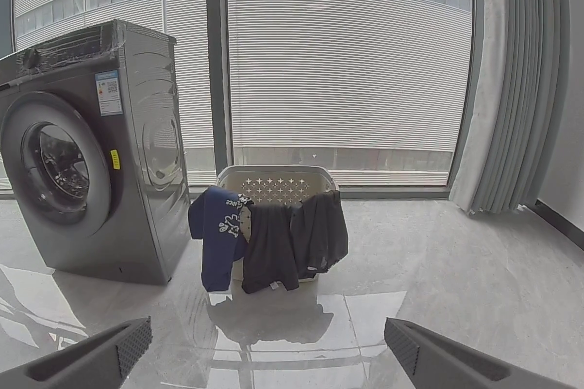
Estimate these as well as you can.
The machine located at (84, 107) doesn't move. Which way, right or left, does the black garment located at (317, 221) need to travel in the image to reach it?
Answer: Left
Left or right: which way does the black garment located at (317, 221) travel to reach the navy blue garment located at (213, 214) in this shot?
Answer: Left
When the machine located at (84, 107) is the comparison point, does the beige laundry basket located at (288, 185) sit closer to the camera or farther from it?
Answer: Farther
Is the 310 mm finger gap too small to fit the black garment located at (317, 221)? Write 1 for yes and 0 for no.
Answer: 0
Moving the beige laundry basket located at (288, 185) horizontally to reach the machine located at (84, 107): right or left?
Answer: Left
Hey, in this wrist-cam shot, is the machine located at (84, 107) down or up from the black garment located at (317, 221)?
Answer: Up
To drag the navy blue garment located at (213, 214) across to the machine located at (84, 107), does it go up or down in the image?
Answer: Up
